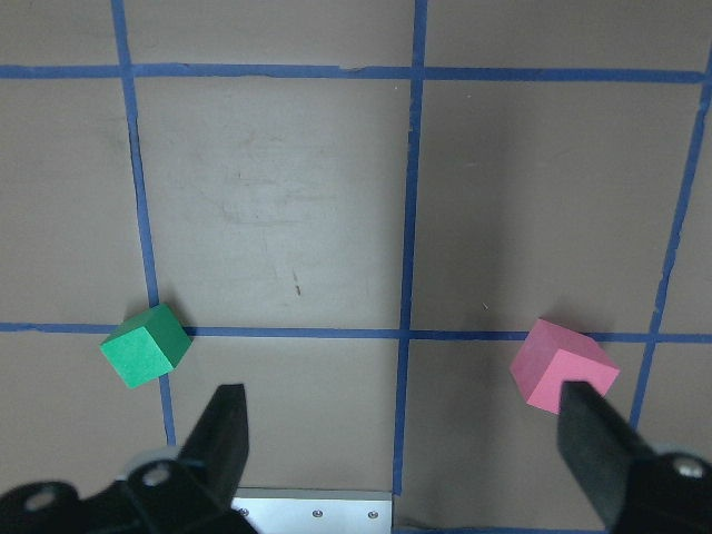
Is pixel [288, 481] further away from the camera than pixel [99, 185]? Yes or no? Yes
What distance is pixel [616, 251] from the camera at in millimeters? 472 mm
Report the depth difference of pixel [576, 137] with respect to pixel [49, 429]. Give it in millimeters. -103 mm
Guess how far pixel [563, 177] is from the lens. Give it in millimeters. 450 mm
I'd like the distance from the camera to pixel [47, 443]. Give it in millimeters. 548 mm
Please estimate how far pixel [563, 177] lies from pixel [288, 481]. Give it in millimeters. 415 mm
